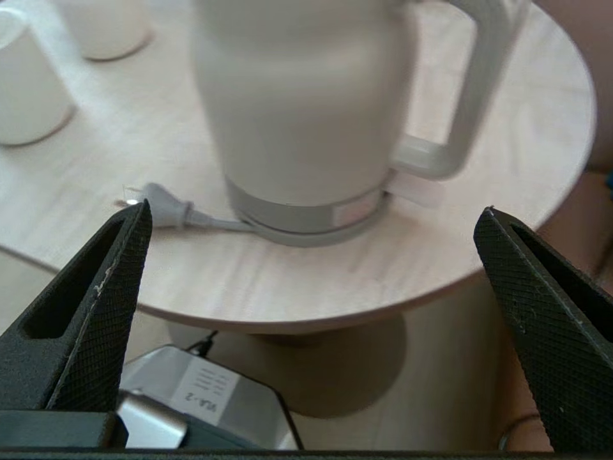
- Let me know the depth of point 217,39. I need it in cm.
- 19.7 centimetres.
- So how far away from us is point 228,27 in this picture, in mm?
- 187 millimetres.
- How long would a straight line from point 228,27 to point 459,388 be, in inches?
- 36.6 inches.
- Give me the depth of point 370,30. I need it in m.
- 0.191 metres.
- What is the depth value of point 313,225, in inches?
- 11.5 inches.
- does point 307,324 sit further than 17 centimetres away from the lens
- Yes.
